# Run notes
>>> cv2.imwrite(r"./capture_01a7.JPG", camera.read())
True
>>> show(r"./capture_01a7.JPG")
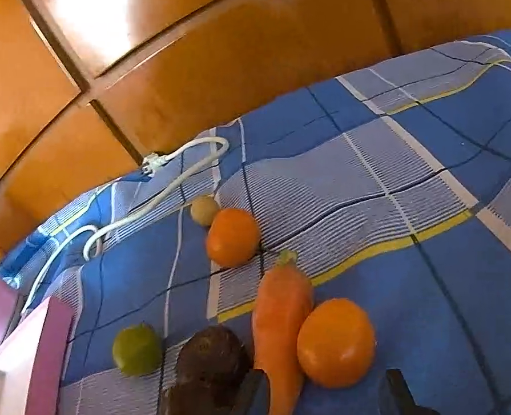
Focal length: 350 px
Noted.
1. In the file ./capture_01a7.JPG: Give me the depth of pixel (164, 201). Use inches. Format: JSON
{"result_in": 14.6}
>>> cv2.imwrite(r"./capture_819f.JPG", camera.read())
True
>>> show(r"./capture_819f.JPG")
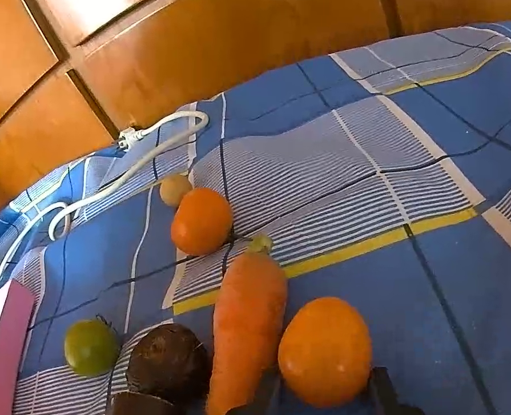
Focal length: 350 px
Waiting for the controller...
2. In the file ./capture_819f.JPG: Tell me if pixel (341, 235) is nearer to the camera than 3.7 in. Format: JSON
{"result": false}
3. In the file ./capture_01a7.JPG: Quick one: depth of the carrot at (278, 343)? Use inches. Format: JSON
{"result_in": 5.8}
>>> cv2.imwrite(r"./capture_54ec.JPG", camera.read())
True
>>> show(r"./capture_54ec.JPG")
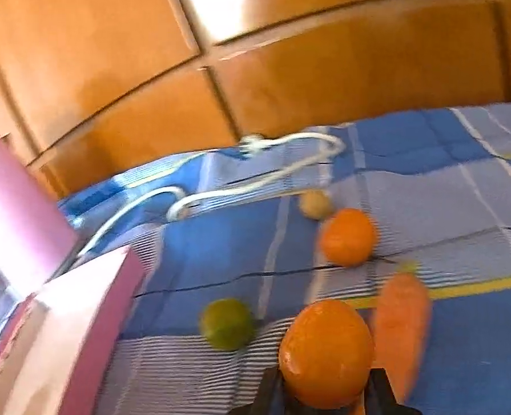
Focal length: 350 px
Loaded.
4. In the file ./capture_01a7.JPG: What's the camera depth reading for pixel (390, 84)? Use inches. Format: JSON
{"result_in": 13.7}
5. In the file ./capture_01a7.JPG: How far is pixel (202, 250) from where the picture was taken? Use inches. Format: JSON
{"result_in": 11.0}
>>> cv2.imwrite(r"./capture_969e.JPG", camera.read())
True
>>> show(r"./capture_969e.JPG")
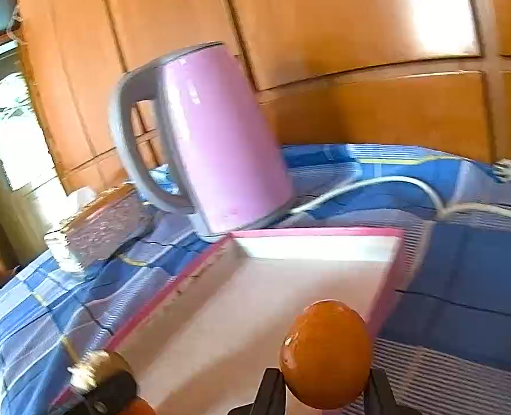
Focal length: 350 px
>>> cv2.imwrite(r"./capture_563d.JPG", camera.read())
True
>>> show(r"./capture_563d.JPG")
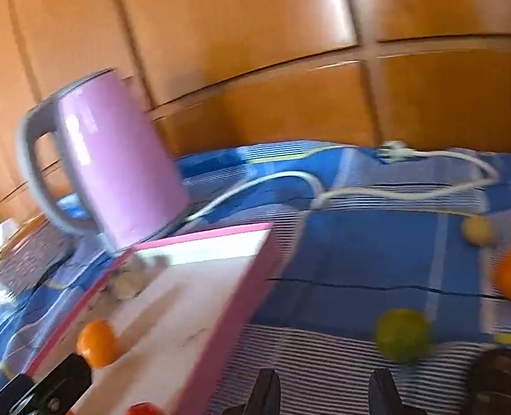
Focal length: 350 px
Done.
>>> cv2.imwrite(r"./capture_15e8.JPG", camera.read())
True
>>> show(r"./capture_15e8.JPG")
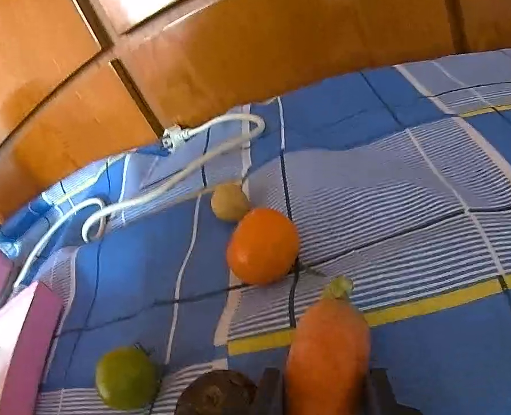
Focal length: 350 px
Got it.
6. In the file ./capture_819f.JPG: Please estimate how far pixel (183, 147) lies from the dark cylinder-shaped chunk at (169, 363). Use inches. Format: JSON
{"result_in": 9.5}
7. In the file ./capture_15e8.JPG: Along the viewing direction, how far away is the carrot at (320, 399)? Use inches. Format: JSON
{"result_in": 3.7}
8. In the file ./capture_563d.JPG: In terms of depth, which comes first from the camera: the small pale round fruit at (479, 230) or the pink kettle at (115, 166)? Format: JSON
{"result": "small pale round fruit"}
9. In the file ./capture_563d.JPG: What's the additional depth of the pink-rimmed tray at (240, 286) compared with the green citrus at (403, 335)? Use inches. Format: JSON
{"result_in": 2.9}
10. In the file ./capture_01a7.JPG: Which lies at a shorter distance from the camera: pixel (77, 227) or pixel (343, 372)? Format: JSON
{"result": "pixel (343, 372)"}
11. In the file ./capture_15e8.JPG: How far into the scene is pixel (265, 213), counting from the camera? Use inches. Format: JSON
{"result_in": 7.1}
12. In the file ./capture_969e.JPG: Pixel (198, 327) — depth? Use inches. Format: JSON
{"result_in": 11.1}
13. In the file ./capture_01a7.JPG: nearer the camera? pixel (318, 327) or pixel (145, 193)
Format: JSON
{"result": "pixel (318, 327)"}
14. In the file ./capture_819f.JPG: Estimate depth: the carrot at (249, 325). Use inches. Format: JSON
{"result_in": 5.1}
